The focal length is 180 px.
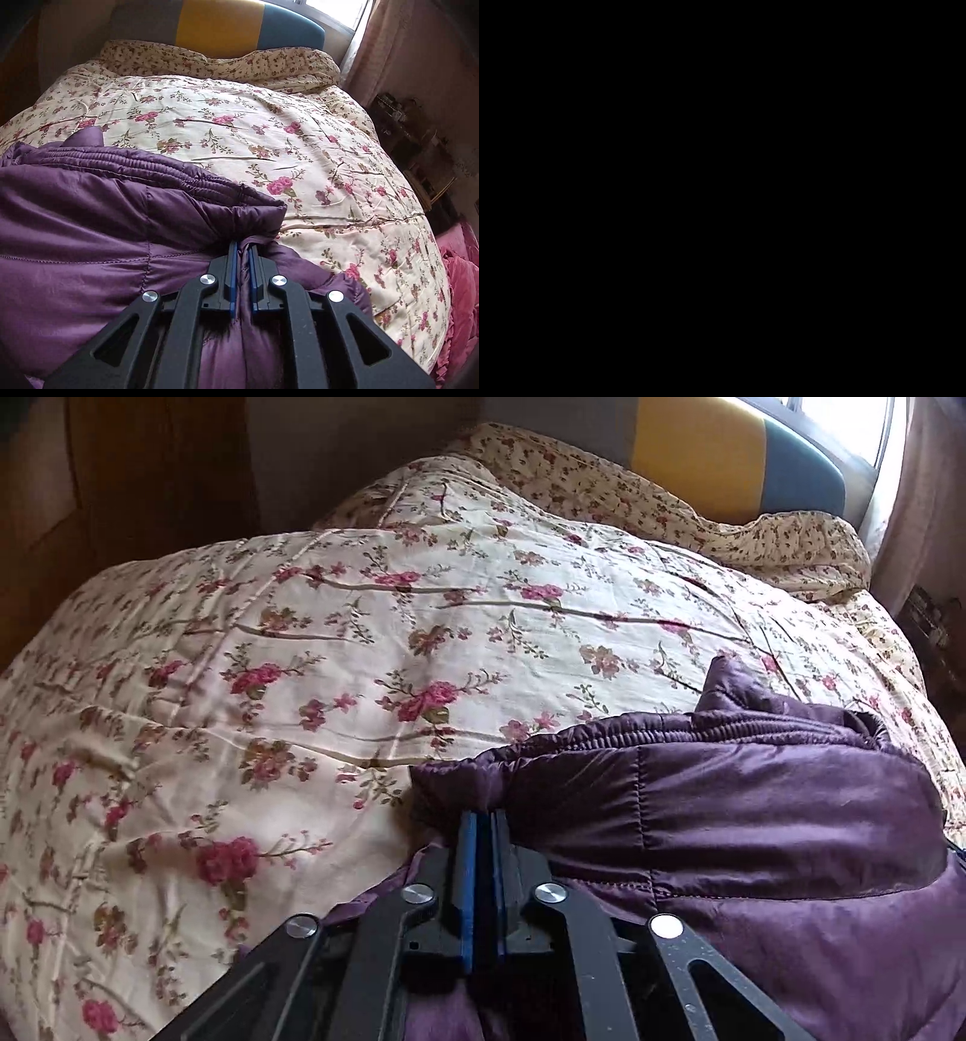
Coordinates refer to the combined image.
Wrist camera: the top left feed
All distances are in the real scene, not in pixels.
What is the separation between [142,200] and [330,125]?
358mm

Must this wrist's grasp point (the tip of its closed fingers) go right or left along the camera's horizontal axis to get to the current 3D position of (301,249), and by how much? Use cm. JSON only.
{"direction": "right", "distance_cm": 4.9}

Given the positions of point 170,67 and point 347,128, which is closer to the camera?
point 347,128

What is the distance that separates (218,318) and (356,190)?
0.223 m

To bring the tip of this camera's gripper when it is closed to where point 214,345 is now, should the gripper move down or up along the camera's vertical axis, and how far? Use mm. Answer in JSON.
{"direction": "down", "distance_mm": 28}

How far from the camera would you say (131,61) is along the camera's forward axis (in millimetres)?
541

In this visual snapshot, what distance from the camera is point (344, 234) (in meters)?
0.157

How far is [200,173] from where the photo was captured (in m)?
0.124

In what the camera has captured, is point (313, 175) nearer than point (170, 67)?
Yes

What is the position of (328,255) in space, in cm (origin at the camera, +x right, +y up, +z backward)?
(7.7, -4.7, -13.9)

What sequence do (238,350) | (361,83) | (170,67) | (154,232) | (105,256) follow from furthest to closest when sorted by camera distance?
(361,83) → (170,67) → (154,232) → (105,256) → (238,350)

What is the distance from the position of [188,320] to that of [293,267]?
7.5cm

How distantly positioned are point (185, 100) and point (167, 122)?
0.211ft

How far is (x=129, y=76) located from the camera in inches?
15.25

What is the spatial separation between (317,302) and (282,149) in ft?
0.603

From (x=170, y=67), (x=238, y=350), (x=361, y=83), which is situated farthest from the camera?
(x=361, y=83)

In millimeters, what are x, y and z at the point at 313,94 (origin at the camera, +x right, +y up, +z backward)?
(363, 517, -735)

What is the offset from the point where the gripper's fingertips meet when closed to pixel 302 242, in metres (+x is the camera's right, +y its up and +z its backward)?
(0.051, 0.002, -0.012)

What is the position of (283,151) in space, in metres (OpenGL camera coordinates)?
(0.053, 0.058, -0.211)

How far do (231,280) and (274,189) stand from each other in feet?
0.360

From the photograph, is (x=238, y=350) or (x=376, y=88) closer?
(x=238, y=350)

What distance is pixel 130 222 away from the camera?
0.098 metres

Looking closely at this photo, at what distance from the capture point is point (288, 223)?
0.150 m

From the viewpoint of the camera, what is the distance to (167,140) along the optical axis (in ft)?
0.599

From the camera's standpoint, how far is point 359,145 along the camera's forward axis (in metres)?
0.298

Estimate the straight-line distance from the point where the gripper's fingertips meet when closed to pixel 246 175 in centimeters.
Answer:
7.5

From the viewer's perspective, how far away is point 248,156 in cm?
19.2
